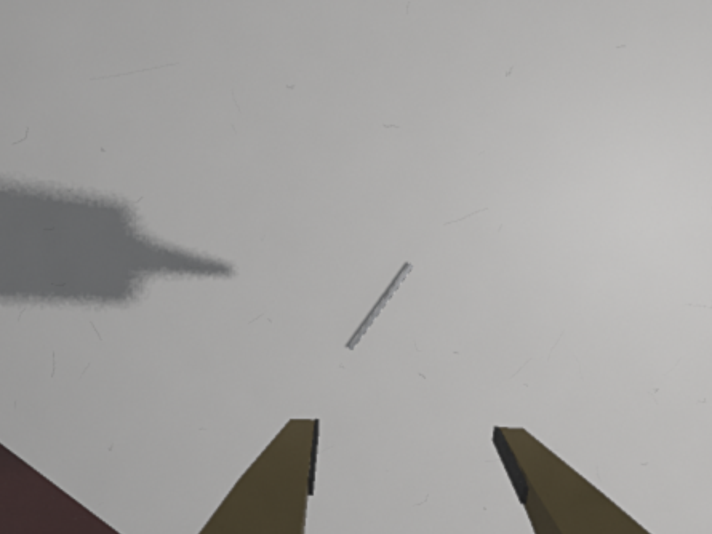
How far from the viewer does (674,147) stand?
0.24m

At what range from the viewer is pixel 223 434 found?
0.892 feet

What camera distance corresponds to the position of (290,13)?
21.9 centimetres

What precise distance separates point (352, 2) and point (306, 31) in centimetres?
2.3

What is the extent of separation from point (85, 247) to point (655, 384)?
0.29m

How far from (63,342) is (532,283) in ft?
0.76

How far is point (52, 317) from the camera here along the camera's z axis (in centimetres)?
25.0

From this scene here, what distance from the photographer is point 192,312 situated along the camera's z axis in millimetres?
253

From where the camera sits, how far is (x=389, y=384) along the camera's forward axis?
0.27 metres

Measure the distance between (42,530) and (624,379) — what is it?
141.0 centimetres

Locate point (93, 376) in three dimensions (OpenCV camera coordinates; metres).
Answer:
(-0.132, 0.055, 0.260)

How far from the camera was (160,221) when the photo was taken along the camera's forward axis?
0.788ft

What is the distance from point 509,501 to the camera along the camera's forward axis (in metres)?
0.29

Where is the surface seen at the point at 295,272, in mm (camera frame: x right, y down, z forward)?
(-29, 3, 250)

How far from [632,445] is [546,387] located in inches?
2.40

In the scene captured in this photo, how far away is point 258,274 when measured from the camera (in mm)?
249

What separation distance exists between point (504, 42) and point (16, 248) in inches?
9.46

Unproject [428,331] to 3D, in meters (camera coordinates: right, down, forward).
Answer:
(0.036, 0.032, 0.262)
